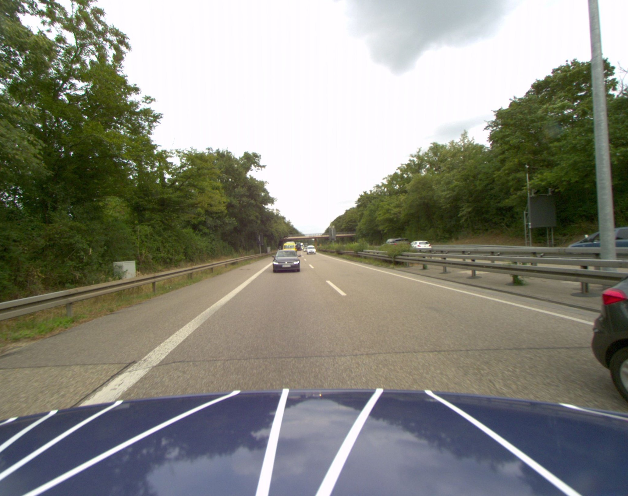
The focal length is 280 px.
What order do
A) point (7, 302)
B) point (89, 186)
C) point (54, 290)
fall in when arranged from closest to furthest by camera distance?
1. point (7, 302)
2. point (54, 290)
3. point (89, 186)

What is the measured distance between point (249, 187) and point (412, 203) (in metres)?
30.3

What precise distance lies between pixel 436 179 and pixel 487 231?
1054 cm

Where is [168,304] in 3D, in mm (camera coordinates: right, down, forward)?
(-4483, 1749, 8072)

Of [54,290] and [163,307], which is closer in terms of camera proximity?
[163,307]

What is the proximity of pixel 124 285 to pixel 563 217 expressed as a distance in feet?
122

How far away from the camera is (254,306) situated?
7790 mm

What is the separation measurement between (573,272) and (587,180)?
26832 millimetres

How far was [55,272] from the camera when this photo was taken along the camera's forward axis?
8.86m

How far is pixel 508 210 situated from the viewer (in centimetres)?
3502

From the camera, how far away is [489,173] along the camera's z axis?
36.2m

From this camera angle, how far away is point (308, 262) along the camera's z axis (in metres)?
21.1

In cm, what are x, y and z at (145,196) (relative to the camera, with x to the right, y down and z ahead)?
(-1152, -351, 1782)

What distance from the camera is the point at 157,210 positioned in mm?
18959

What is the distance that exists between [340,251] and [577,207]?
2273cm

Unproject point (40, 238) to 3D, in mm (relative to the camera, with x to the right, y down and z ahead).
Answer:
(-9426, -314, 8599)

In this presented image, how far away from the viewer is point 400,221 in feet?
217

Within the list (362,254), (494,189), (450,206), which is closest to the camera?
(362,254)

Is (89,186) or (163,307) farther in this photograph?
(89,186)

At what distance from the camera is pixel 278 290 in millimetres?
10830

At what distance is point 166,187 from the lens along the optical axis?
19823mm

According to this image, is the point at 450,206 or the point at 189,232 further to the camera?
the point at 450,206

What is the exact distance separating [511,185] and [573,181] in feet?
26.4
